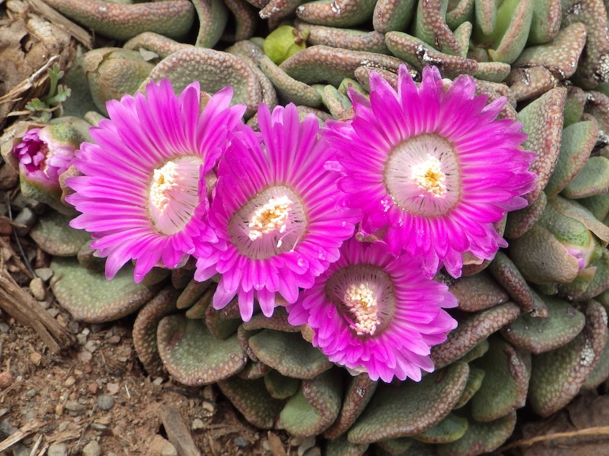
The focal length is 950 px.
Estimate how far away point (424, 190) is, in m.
0.12
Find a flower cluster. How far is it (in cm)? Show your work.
Pixel: (311, 206)
Opposite edges: (15, 151), (523, 206)
Size in the image = √((523 - 15)² + (206 - 151)²) = 511 px
Actual size ≈ 6.7 cm
Distance = focal length × actual size / size in the image = 950 × 6.7 / 511 = 12.5 cm
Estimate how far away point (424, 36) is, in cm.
14.1
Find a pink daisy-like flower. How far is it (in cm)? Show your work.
Pixel: (273, 213)
Opposite edges: (248, 319), (295, 107)
Size in the image = √((295 - 248)² + (319 - 107)²) = 217 px
Actual size ≈ 2.9 cm
Distance = focal length × actual size / size in the image = 950 × 2.9 / 217 = 12.7 cm
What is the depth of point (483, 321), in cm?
13.8
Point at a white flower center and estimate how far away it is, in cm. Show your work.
Pixel: (423, 176)
Opposite edges: (419, 134), (427, 216)
Size in the image = √((427 - 419)² + (216 - 134)²) = 82 px
Actual size ≈ 1.1 cm
Distance = focal length × actual size / size in the image = 950 × 1.1 / 82 = 12.7 cm
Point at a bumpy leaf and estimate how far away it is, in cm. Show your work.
Pixel: (410, 405)
Opposite edges: (347, 437), (468, 375)
Size in the image = √((468 - 347)² + (437 - 375)²) = 136 px
Actual size ≈ 2.0 cm
Distance = focal length × actual size / size in the image = 950 × 2.0 / 136 = 14.0 cm
